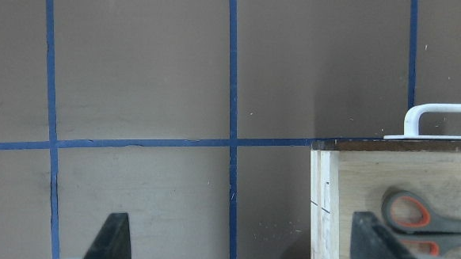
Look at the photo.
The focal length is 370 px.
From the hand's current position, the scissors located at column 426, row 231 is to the right.
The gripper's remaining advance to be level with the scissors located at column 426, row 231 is 0.204 m.
